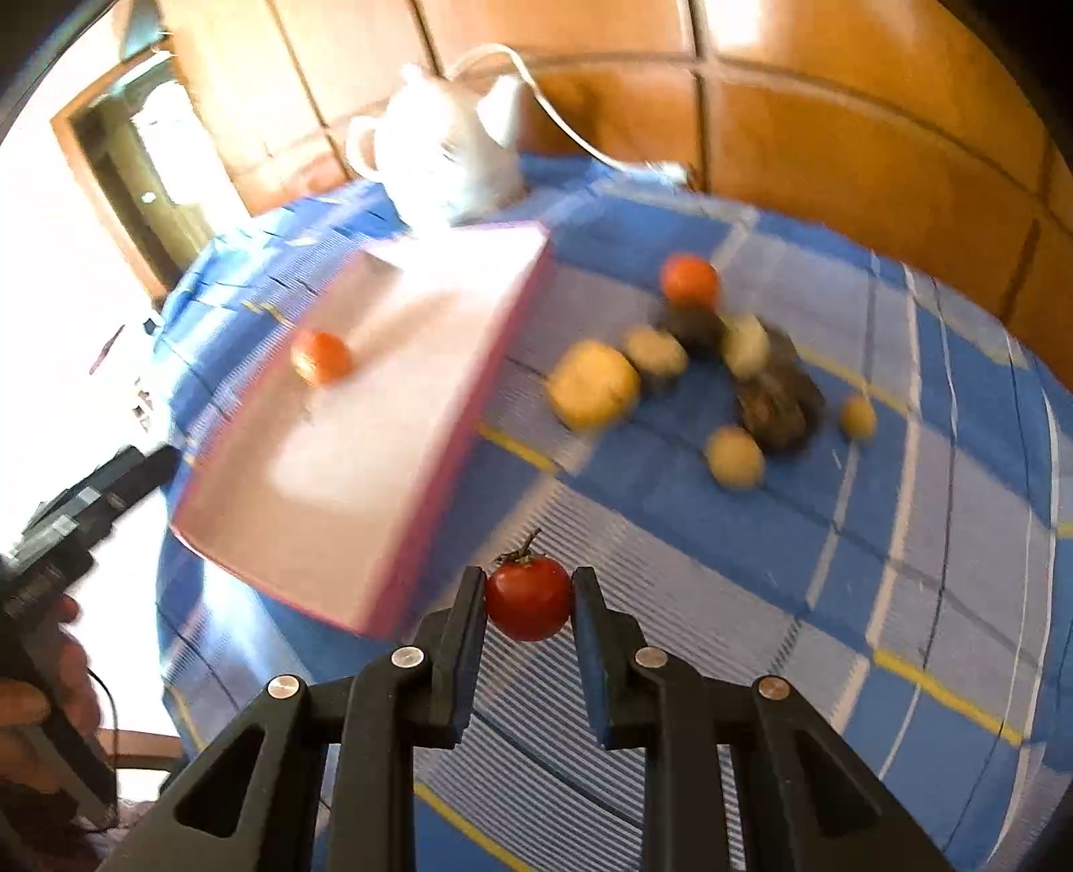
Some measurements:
Regardless of distance from the camera, which is larger, the yellow fruit near (594, 386) or the red tomato near (530, 588)? yellow fruit
So in this shot, is the white ceramic kettle right or left of the orange near (687, 277)? left
The white ceramic kettle is the target. Does the yellow fruit near (594, 386) need to go farther from the camera or closer to it to reach it? Answer with one word. farther
As seen in the frame, should the red tomato near (530, 588) be carried up or down to reach the yellow fruit near (594, 386)? up
With respect to the red tomato near (530, 588), what is the relative position of the orange near (687, 277) along the camera's left/right, up/down and forward/back axes? I need it in meters. right by 0.099, up by 0.152 and forward by 0.114
